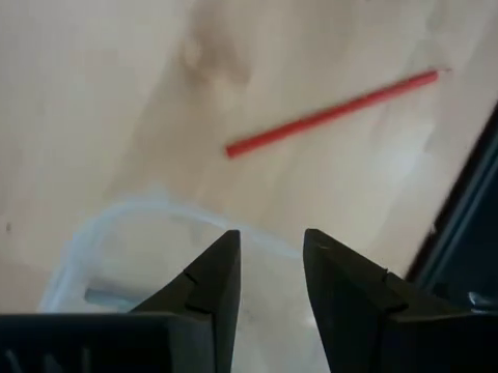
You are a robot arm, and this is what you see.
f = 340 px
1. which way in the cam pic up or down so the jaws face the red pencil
up
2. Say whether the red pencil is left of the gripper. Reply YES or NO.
NO
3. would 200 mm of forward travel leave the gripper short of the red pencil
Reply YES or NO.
NO
